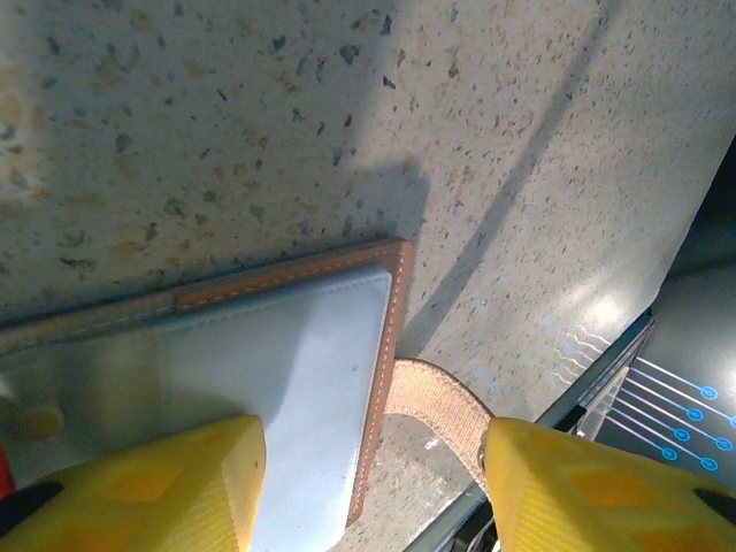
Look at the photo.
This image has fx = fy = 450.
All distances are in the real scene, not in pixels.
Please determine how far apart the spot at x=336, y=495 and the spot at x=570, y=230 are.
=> 150 mm
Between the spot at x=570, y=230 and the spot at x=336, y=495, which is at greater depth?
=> The spot at x=570, y=230
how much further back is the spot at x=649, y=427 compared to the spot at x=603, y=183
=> 400 mm
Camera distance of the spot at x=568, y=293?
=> 243 mm
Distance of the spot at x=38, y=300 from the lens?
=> 61 mm
